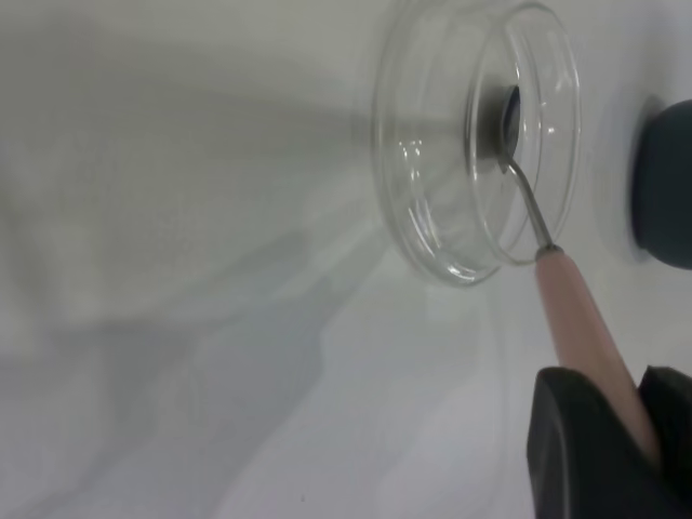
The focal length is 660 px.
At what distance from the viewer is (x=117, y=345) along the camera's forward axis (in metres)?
0.124

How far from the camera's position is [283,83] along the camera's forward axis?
5.89 inches

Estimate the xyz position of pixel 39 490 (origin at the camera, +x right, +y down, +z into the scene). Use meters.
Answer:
(-0.054, 0.038, 0.115)

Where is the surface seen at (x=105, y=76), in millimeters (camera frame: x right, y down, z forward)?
(-43, -33, 117)

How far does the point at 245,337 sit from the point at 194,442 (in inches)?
0.97

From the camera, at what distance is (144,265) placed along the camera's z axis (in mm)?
126

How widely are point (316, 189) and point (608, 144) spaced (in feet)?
0.664

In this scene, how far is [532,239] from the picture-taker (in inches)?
10.29

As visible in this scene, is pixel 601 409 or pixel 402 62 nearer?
pixel 601 409

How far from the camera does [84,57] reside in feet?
0.372

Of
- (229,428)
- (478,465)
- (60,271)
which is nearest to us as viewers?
(60,271)

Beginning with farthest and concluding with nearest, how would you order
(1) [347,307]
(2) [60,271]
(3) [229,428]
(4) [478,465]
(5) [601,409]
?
(4) [478,465] > (1) [347,307] > (3) [229,428] > (2) [60,271] > (5) [601,409]

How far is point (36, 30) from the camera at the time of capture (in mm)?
107

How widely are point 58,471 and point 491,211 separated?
0.531 ft

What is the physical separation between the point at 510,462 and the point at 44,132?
0.220 metres

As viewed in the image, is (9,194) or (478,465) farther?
(478,465)

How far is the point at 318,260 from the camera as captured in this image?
6.49 inches

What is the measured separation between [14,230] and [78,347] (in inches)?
0.92

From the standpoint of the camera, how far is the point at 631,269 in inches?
14.21

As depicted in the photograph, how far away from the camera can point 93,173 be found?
11.7cm

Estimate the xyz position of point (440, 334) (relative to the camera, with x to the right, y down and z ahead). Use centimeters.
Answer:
(2.8, 2.2, 21.6)

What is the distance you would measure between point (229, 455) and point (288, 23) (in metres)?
0.098
